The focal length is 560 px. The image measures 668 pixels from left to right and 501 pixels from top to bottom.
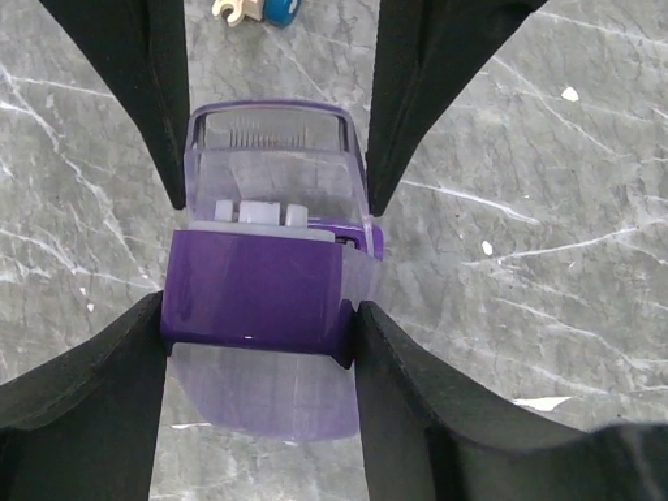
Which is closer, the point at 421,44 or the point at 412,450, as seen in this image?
the point at 412,450

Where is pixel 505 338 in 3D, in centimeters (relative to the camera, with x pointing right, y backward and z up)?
(9.3, -31.4, -4.8)

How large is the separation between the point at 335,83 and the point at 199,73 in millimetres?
83

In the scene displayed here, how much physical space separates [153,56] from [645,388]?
1.004 ft

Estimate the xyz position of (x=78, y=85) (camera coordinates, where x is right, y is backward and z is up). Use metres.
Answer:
(-0.159, -0.336, 0.103)

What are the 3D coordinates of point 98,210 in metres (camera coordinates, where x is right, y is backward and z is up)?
(-0.140, -0.322, 0.024)

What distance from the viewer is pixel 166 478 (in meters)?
0.296

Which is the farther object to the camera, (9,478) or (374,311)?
(374,311)

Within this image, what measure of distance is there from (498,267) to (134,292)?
0.206m

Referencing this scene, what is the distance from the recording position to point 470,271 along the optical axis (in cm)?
32.1

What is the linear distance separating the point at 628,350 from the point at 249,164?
26.5cm

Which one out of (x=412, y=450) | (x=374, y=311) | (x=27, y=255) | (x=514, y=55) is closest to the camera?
(x=412, y=450)

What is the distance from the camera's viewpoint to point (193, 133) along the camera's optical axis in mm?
134

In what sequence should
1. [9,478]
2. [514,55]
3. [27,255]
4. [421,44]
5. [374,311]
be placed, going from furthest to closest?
[514,55] > [27,255] > [374,311] > [421,44] > [9,478]

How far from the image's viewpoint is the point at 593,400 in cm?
30.9

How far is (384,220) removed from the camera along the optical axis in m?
0.324

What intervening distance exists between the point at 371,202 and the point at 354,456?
18.7 cm

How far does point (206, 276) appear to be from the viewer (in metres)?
0.119

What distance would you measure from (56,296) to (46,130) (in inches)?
4.06

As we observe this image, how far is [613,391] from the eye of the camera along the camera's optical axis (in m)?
0.311

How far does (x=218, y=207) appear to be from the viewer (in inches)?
4.88

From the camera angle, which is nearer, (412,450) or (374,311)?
(412,450)

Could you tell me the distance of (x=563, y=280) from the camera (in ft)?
1.053
